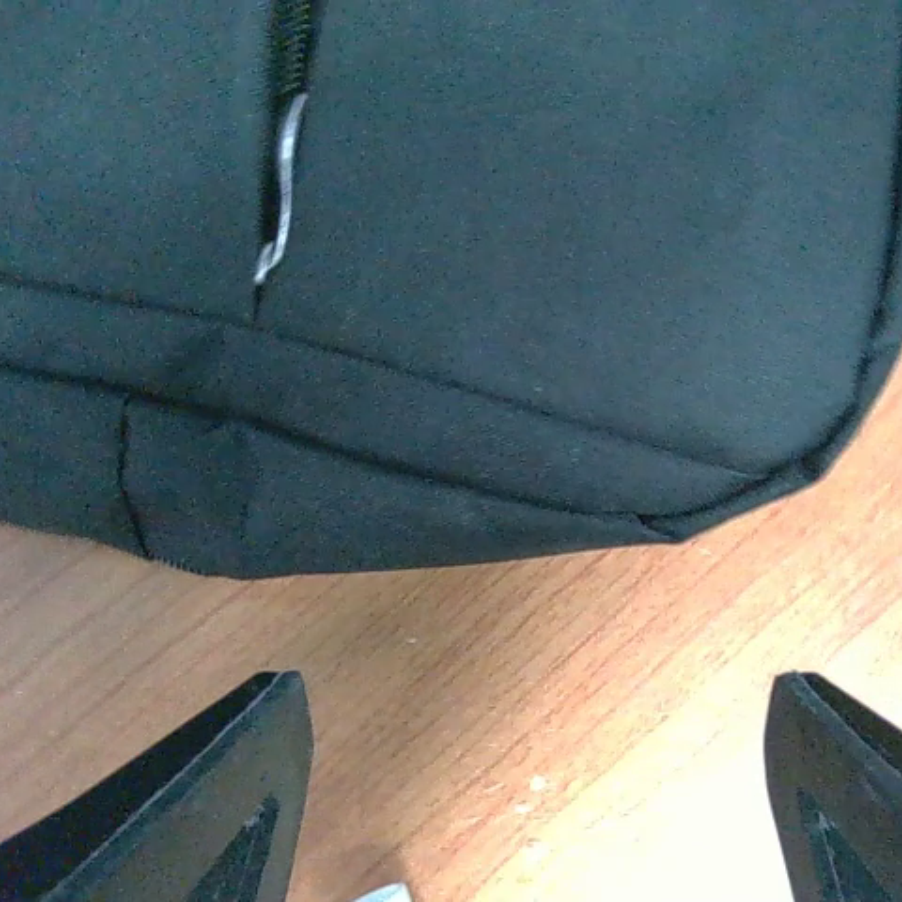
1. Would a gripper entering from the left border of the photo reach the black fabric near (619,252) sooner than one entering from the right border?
No
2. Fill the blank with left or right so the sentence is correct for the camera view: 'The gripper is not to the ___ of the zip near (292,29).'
Left
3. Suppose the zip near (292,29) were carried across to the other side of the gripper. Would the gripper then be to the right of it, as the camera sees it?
No
